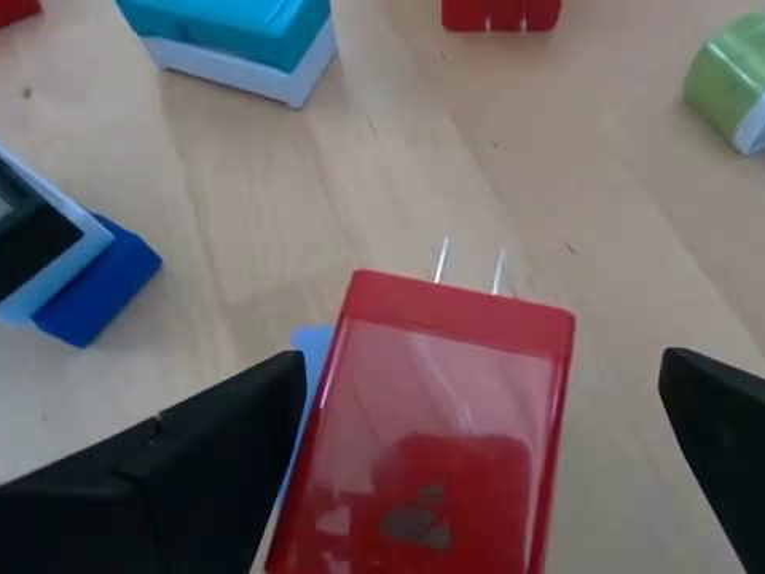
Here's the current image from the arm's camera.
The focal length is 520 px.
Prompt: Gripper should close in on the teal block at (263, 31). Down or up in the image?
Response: Up

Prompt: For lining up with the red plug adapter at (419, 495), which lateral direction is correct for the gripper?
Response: Left

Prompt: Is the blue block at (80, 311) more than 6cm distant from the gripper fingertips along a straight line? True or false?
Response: True

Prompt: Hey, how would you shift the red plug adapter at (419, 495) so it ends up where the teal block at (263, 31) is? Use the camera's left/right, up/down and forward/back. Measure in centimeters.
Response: Left by 5.2cm, up by 11.4cm, forward by 7.6cm

